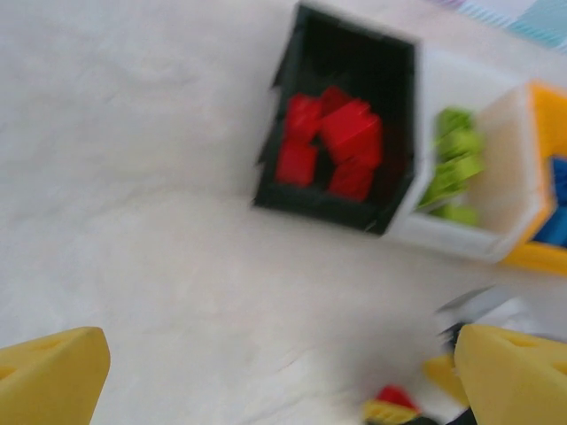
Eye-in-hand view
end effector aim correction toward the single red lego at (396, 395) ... Right by 9.4 centimeters and down by 18.0 centimeters
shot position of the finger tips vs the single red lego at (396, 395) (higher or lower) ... Higher
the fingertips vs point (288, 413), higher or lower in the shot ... Higher
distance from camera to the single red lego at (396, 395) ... 27.6 centimeters
